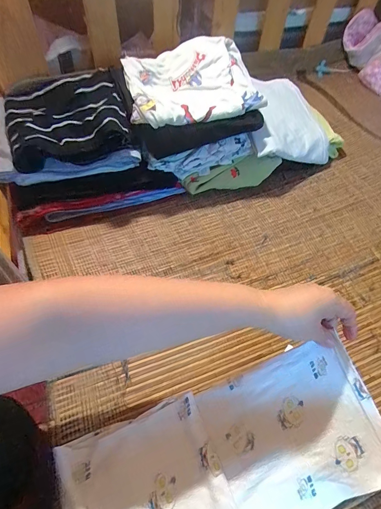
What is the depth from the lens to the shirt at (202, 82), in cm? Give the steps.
Edges: (130, 120), (265, 97)
Real span parallel to the image plane ≈ 22.7 cm
Span in pixels = √((265 − 130)² + (120 − 97)²) = 137 px
Focal length ≈ 310 px
Distance = focal length × real span ÷ span in pixels = 310 × 22.7 ÷ 137 = 51.4 cm
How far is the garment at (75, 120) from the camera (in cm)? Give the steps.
Edges: (5, 129), (132, 107)
Real span parallel to the image plane ≈ 21.7 cm
Span in pixels = √((132 − 5)² + (129 − 107)²) = 129 px
Distance = focal length × real span ÷ span in pixels = 310 × 21.7 ÷ 129 = 52.1 cm
